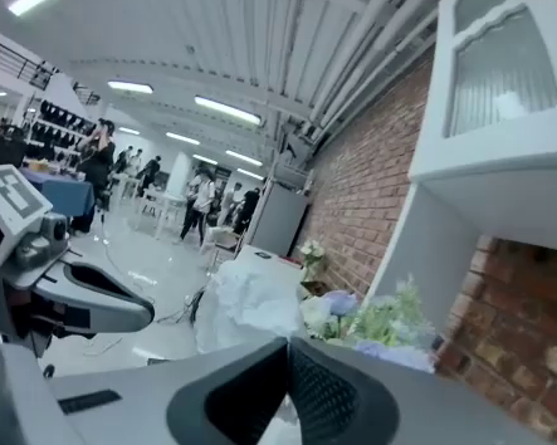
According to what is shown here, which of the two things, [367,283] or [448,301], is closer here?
[448,301]

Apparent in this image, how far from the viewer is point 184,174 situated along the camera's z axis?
13.704 ft

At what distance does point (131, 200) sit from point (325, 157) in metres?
4.399

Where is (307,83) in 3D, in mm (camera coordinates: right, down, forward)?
(357, -1844, 2242)

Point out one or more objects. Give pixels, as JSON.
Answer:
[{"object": "tissue", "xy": [248, 299]}]

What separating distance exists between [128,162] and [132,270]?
348.7 cm

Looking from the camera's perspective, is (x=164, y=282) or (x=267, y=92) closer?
(x=164, y=282)

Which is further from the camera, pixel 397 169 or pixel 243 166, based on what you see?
pixel 243 166

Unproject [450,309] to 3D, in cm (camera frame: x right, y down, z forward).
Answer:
(38.3, 18.4, 30.0)

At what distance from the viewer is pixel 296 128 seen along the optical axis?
328.4cm

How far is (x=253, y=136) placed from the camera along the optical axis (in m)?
3.775

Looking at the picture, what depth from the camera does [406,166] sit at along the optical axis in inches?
30.27

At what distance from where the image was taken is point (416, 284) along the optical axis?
0.285 meters

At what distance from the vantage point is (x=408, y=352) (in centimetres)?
12.6

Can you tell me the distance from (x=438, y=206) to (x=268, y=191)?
6.955 feet

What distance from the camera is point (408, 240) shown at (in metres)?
0.278

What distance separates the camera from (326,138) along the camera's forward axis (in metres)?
3.145

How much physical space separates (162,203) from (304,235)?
2920mm
